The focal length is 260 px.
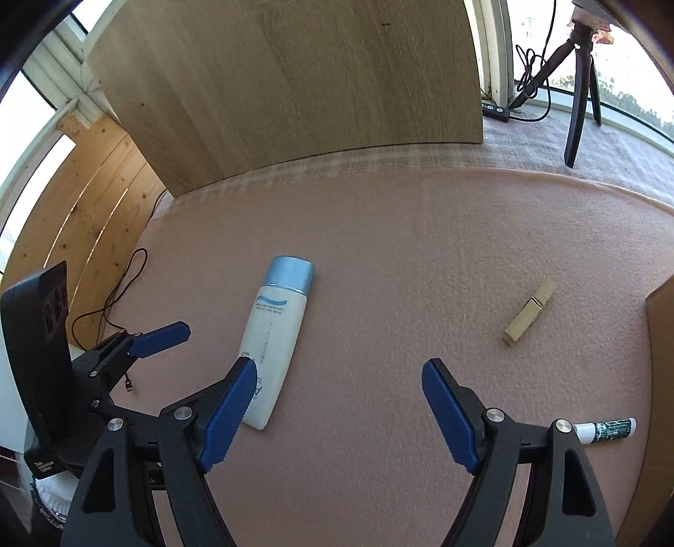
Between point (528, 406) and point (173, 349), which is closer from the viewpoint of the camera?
point (528, 406)

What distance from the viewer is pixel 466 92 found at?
0.614ft

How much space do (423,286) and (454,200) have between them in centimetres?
9.4

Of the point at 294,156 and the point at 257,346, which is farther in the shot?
the point at 294,156

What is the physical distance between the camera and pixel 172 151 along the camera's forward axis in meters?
0.336

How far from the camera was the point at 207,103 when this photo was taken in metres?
0.255

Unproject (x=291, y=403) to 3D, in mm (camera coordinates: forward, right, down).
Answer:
(191, -37, 89)

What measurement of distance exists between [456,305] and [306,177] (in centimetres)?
23.1

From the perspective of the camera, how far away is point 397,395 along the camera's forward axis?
168 millimetres

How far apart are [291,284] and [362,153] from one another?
0.193 meters

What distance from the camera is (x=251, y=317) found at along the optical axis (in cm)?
20.6

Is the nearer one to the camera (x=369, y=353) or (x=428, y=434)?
(x=428, y=434)

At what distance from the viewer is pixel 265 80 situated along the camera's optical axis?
223mm

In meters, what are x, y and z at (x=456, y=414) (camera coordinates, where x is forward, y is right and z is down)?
(0.074, 0.040, 0.041)

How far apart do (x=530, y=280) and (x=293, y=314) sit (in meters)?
0.190

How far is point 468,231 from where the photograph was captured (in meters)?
0.198

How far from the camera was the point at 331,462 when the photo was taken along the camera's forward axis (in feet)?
0.531

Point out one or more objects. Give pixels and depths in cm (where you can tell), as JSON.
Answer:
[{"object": "bottle", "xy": [274, 337], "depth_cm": 19.2}, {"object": "wooden clothespin", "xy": [529, 314], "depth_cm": 14.4}, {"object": "glue stick", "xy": [607, 430]}]
